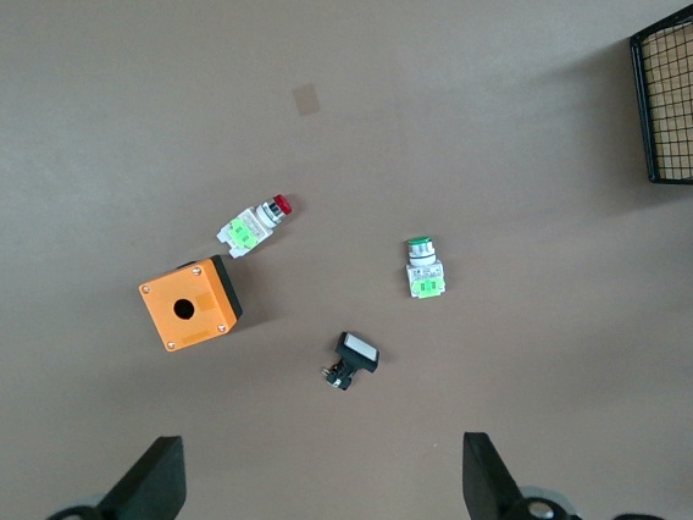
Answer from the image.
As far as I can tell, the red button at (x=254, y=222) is 19.8 inches from the camera.
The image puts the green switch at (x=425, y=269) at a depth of 20.0 inches.
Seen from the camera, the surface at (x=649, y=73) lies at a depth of 18.9 inches.
